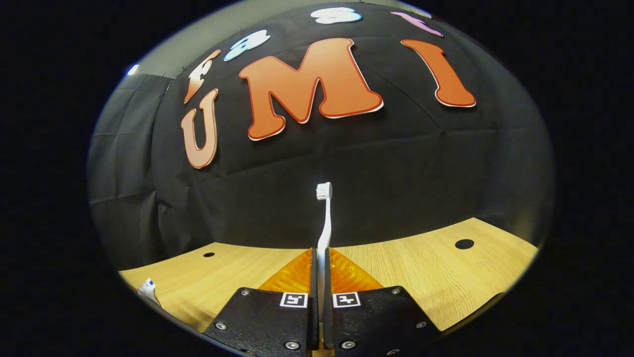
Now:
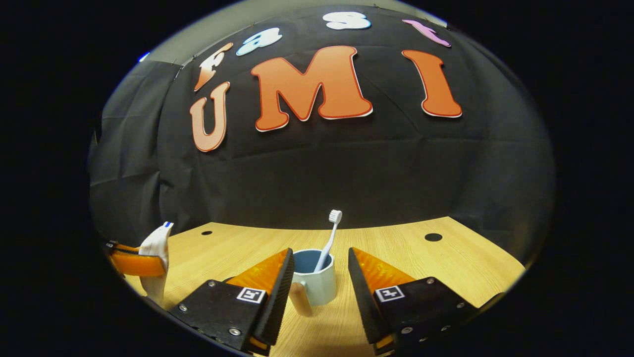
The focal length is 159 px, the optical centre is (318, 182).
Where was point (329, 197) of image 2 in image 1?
[342, 209]
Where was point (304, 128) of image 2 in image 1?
[304, 132]
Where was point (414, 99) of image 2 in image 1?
[426, 89]
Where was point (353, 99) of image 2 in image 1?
[358, 92]
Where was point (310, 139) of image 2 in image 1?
[313, 143]
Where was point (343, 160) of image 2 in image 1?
[355, 166]
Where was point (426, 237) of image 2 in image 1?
[456, 245]
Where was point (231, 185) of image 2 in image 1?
[230, 203]
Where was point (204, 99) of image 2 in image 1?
[193, 110]
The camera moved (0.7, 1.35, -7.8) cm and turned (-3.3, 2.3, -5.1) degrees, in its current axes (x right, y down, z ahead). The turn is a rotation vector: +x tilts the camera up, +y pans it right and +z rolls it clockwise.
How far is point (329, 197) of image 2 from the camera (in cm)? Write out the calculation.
Match in image 1: (342, 209)
Lens distortion: small
With the camera's turn undone = (342, 209) rotated by (3.3, -2.3, 5.1) degrees = (333, 201)
Parallax in x = 333 - 329 = 4 px, too small to triangulate
Estimated depth ~ 51.2 cm
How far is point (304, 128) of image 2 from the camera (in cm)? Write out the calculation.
Match in image 1: (304, 132)
Lens distortion: too large to triangulate
Estimated depth ~ 45.0 cm
